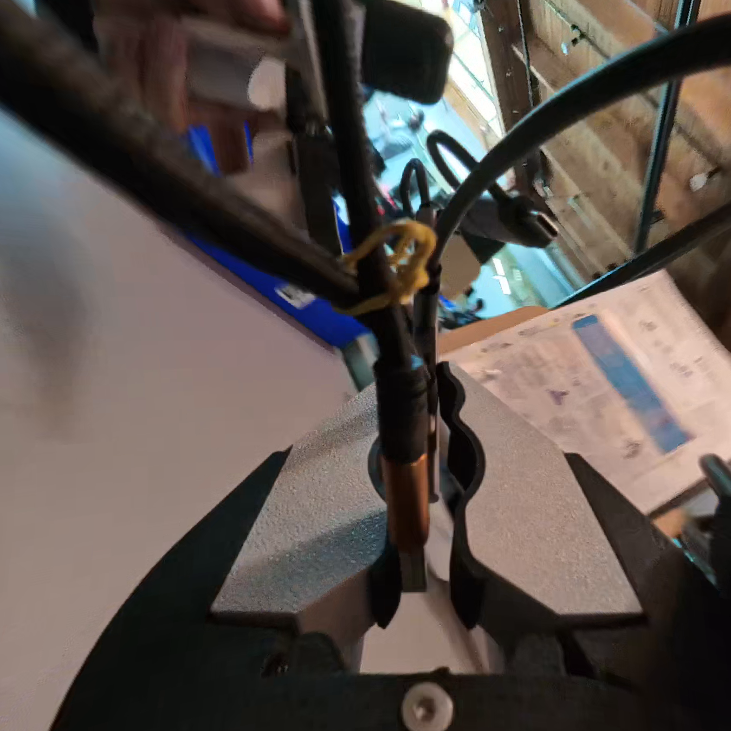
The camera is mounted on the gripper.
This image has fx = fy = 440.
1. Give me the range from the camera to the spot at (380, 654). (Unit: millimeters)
310 millimeters
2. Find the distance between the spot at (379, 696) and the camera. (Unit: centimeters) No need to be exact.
5 centimeters
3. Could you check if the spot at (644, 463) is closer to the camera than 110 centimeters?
Yes
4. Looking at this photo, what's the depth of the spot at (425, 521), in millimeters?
73 millimeters
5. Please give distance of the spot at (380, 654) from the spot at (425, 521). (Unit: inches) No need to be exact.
12 inches
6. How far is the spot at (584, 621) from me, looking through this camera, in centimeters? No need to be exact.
6 centimeters
